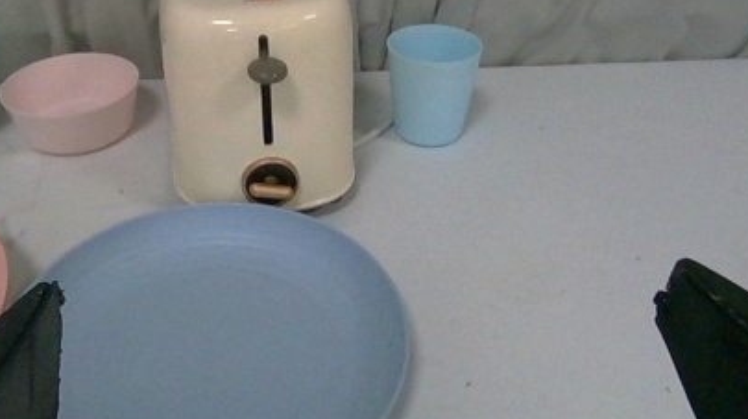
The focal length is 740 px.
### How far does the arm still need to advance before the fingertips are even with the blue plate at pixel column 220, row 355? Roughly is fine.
Approximately 0.23 metres

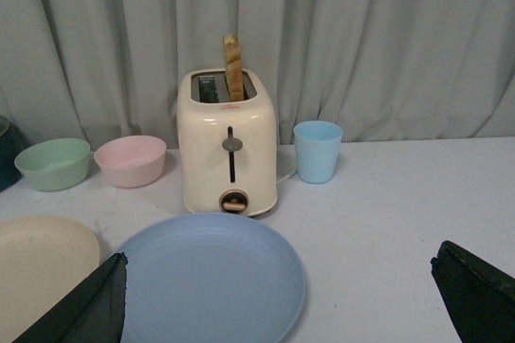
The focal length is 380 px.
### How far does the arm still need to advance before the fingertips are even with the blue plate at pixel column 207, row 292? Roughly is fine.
Approximately 0.22 metres

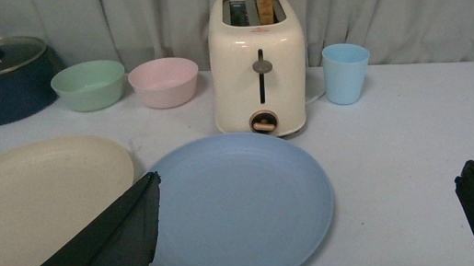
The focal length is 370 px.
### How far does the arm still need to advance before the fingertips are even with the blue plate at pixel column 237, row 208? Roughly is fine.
Approximately 0.22 metres

